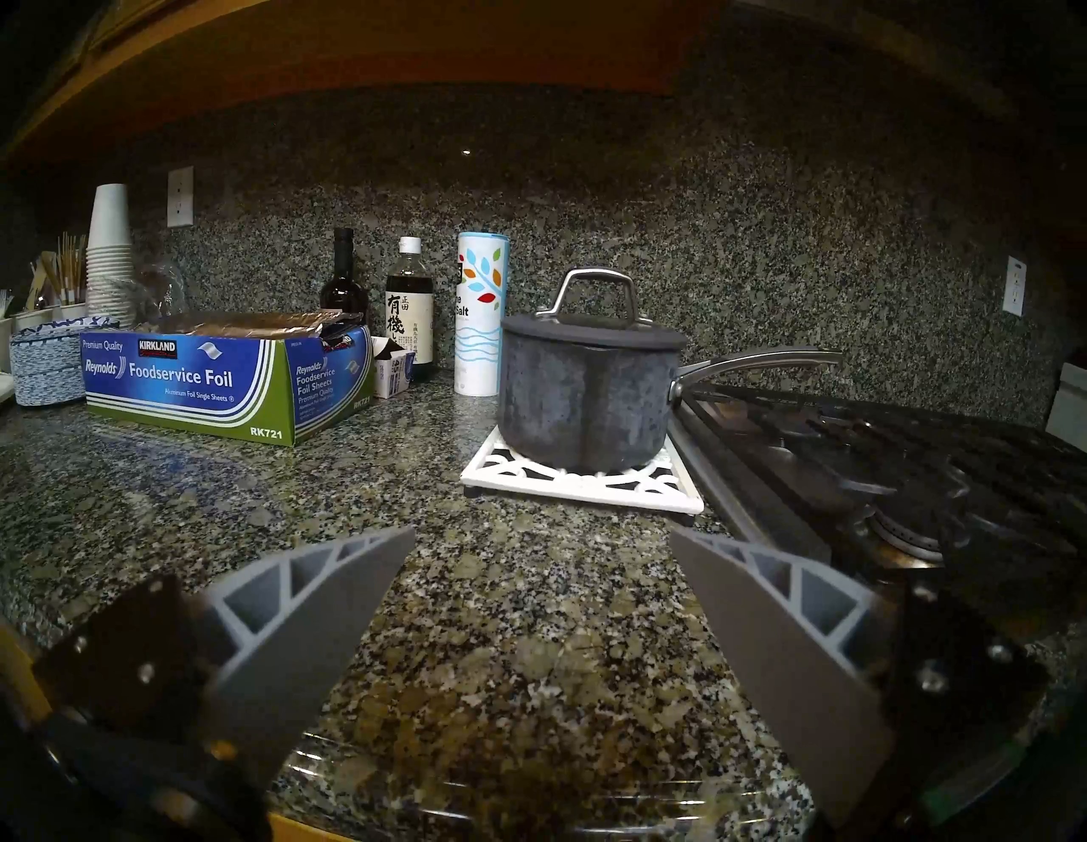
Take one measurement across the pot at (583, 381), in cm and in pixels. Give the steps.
Physical size ≈ 13.3 cm
Edge pixels: (501, 350), (671, 388)
Apparent size = √((671 - 501)² + (388 - 350)²) = 174 px
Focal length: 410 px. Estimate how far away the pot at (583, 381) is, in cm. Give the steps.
Distance = focal length × physical size / apparent size = 410 × 13.3 / 174 = 31.3 cm
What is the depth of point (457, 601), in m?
0.203
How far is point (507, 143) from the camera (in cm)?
58.8
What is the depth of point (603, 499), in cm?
28.4
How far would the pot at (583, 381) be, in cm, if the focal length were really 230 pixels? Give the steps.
Distance = focal length × physical size / apparent size = 230 × 13.3 / 174 = 17.6 cm
